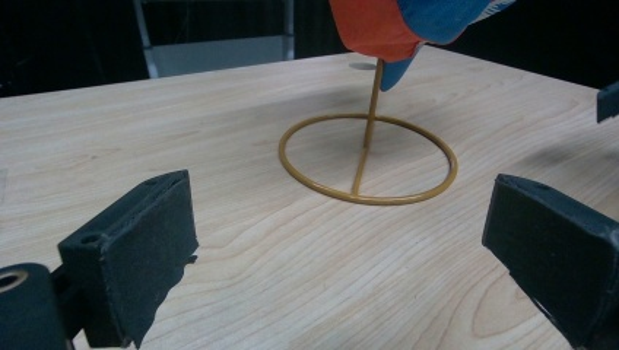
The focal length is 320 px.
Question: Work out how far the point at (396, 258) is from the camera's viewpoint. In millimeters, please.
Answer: 189 millimeters.

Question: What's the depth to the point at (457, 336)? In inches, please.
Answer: 5.9 inches.

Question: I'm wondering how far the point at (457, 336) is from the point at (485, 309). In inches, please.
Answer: 0.9 inches.

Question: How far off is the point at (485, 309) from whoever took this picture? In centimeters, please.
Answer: 16.2 centimeters.

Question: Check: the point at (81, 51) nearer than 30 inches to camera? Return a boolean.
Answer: False

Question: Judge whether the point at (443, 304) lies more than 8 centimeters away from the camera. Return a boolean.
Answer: True

